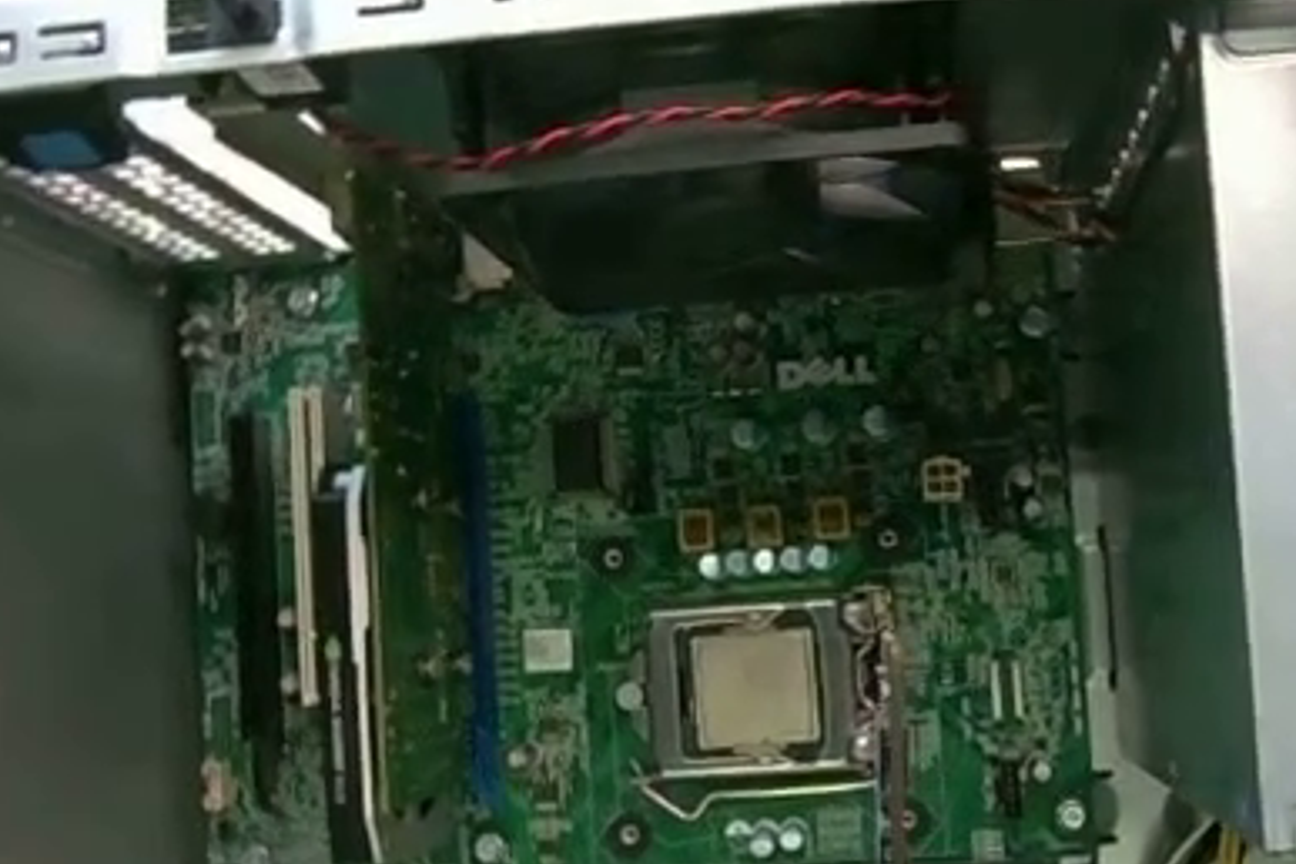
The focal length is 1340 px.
Could you tell me whether the CPU socket would fit into a gap 0.08 m wide?
yes
How much is the distance from the CPU socket at column 751, row 678 to the motherboard at column 581, row 601?
Around 0.052 m, point to point.
Depth of the motherboard from the viewer?
Roughly 0.362 m from the viewpoint.
